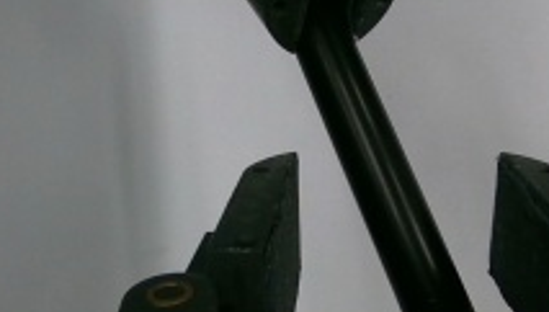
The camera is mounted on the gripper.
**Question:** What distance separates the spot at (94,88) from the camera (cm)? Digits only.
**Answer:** 21.3

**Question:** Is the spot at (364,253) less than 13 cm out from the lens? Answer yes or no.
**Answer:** No

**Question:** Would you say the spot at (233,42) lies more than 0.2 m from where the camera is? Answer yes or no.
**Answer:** Yes

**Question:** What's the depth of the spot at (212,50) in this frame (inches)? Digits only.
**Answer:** 9.1

